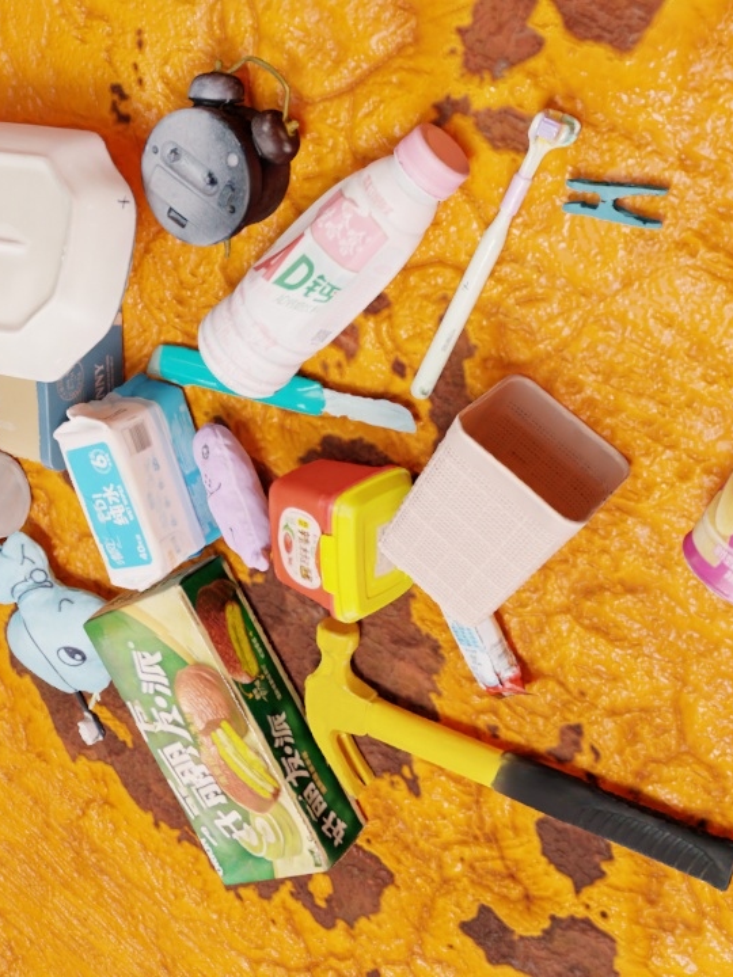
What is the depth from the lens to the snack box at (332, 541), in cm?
80.4
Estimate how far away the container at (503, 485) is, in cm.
72.5
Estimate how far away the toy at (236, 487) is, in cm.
85.7
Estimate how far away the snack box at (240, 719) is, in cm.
93.7
